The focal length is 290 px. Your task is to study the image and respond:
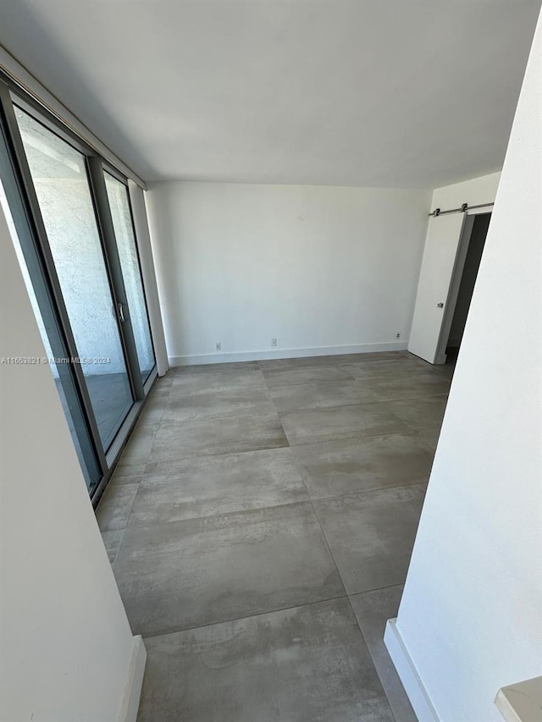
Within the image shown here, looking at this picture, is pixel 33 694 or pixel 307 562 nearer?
pixel 33 694

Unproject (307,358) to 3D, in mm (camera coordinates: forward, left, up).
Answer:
(4738, -606, 42)

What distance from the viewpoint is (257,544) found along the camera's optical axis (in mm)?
1743

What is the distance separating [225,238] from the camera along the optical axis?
156 inches

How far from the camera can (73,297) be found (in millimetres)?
2062

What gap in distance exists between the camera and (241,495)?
2094 millimetres

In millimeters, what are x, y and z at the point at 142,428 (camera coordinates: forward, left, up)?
(2889, 1286, -679)

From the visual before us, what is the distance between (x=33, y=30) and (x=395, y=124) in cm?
200

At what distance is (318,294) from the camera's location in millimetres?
4504

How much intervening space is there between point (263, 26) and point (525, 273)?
1359 millimetres

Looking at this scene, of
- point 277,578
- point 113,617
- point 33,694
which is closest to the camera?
point 33,694

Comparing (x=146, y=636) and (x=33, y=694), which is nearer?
(x=33, y=694)

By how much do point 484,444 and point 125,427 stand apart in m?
2.88

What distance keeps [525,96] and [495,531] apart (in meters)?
0.97

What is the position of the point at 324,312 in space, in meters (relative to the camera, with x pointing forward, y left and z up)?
(4.63, -0.86, 0.78)

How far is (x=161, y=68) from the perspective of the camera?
1377mm

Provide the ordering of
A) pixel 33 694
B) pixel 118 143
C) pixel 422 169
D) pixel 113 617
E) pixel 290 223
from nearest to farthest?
pixel 33 694, pixel 113 617, pixel 118 143, pixel 422 169, pixel 290 223

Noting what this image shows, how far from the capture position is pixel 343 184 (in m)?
3.89

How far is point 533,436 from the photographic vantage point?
61 centimetres

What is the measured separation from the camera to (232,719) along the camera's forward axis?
1.08 metres

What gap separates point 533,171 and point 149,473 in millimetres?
2622

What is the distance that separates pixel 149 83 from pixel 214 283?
2670 millimetres
